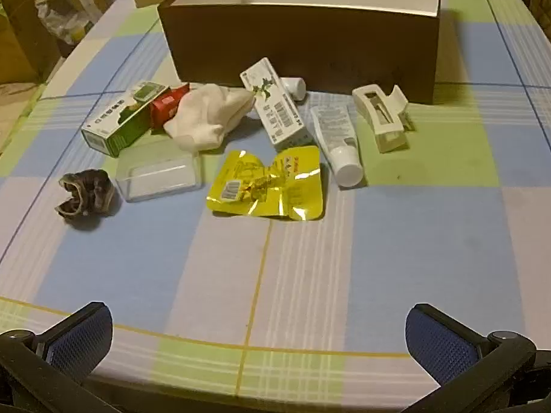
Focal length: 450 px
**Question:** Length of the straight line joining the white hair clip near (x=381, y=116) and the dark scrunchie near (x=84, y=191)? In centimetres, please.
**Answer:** 31.8

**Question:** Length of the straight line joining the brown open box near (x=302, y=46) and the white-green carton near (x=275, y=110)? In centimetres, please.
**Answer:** 9.0

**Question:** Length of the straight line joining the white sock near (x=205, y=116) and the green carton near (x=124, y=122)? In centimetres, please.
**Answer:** 10.5

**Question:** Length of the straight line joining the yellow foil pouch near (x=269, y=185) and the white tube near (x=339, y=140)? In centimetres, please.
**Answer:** 8.7

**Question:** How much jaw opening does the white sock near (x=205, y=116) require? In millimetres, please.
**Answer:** 85

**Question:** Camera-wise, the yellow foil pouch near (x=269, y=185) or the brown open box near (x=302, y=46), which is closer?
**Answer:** yellow foil pouch

